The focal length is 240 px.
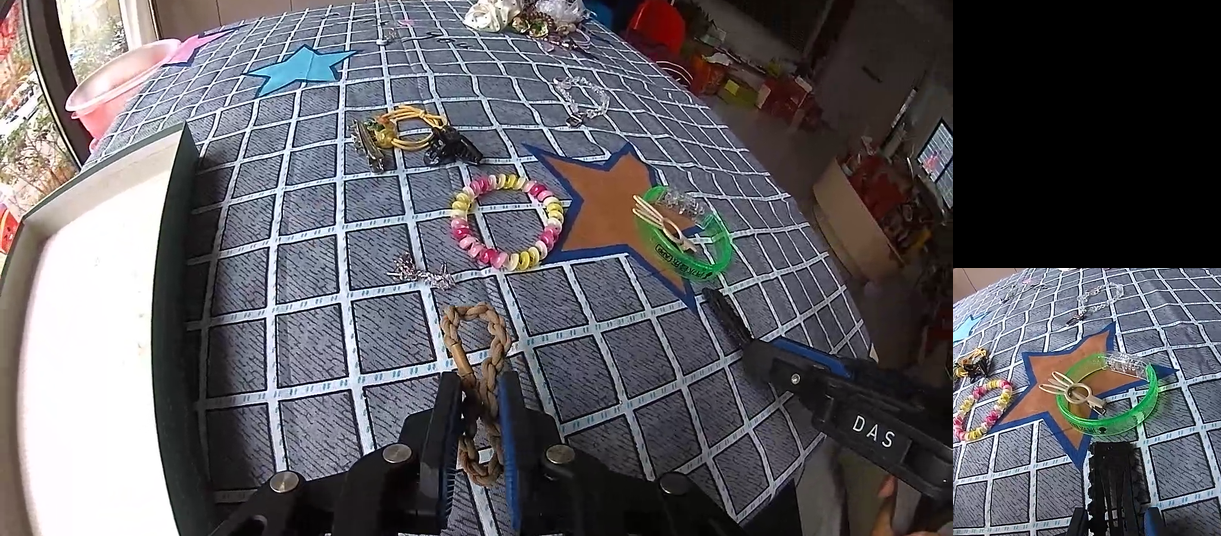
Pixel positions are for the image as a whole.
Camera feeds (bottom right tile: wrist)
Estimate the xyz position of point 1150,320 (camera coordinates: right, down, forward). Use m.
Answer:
(0.064, -0.089, 0.243)

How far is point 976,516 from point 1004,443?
6.3 centimetres

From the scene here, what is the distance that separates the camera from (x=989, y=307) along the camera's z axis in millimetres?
447

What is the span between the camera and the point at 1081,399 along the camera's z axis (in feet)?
0.594

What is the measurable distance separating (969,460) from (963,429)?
0.043 meters

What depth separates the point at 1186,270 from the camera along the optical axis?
32.3 centimetres

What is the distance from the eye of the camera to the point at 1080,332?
263 millimetres

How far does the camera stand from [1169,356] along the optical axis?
194mm

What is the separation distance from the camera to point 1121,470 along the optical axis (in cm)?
13.7

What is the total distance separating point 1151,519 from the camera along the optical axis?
9.4 cm

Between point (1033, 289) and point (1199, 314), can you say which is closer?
point (1199, 314)

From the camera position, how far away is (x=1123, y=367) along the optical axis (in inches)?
7.65

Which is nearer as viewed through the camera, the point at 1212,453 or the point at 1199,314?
the point at 1212,453

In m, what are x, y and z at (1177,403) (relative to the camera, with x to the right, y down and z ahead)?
(0.063, 0.000, 0.164)

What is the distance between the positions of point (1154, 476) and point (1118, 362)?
0.319ft

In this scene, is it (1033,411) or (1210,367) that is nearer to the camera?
(1210,367)

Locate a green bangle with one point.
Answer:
(1110, 406)

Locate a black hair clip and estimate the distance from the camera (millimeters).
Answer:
(1115,501), 121 millimeters

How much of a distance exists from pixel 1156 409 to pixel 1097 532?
94mm
